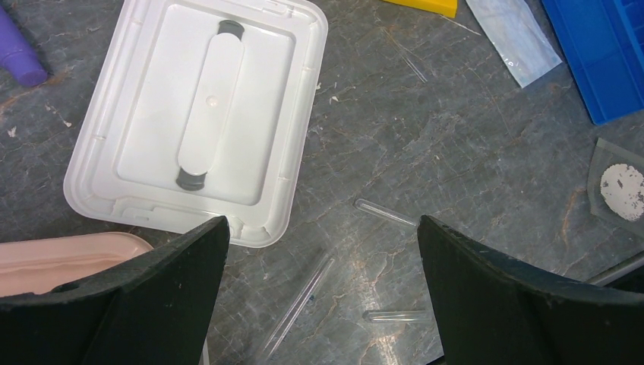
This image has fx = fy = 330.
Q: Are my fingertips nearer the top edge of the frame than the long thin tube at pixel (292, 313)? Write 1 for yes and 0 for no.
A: 1.
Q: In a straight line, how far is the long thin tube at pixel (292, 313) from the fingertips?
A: Estimated at 23.9 centimeters.
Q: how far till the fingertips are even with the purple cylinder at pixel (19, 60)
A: 20.9 centimeters in the pointing direction.
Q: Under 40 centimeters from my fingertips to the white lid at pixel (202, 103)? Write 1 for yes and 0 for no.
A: 1
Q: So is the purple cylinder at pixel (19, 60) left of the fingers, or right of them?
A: My answer: left.
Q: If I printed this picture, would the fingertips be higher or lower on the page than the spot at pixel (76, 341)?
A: The fingertips are higher in the picture.
